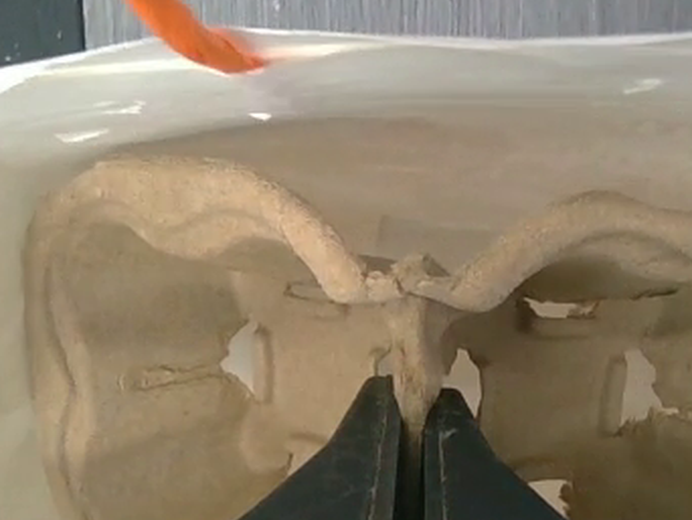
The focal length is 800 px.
Q1. Depth to the surface at (211, 7), please.
A1. 0.358 m

Q2. Range to the surface at (316, 387)?
A2. 0.190 m

Q3. distance from camera to the surface at (57, 334)?
A3. 0.170 m

Q4. How much distance separates the camera from the surface at (282, 308)?
A4. 0.187 m

Q5. between the surface at (620, 320) and the surface at (195, 225) which is further from camera
A5. The surface at (620, 320)

Q6. What's the range from the camera to the surface at (680, 466)?
A6. 0.169 m

